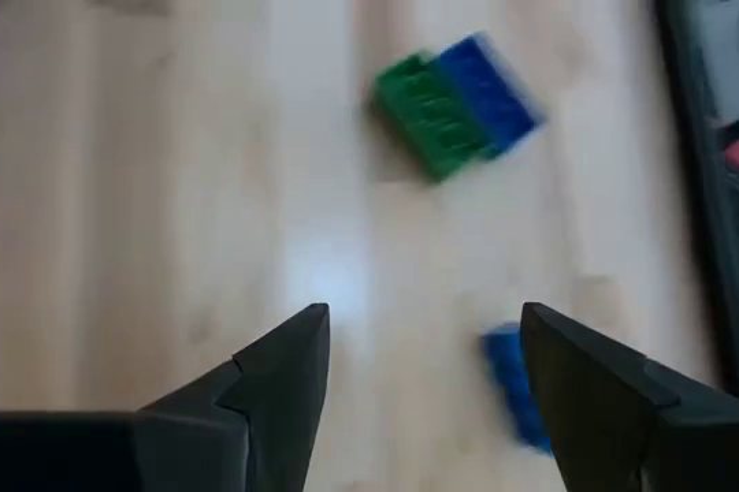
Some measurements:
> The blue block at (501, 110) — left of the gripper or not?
Nope
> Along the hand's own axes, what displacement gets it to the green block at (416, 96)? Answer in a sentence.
In the gripper's frame, the offset from the fingertips to the green block at (416, 96) is 0.008 metres to the right, 0.049 metres up and 0.146 metres forward.
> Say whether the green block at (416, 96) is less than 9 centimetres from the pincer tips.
Nope
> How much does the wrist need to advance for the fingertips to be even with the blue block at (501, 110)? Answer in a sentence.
Looking down the gripper's axis, the fingertips are behind the blue block at (501, 110) by 0.152 metres.
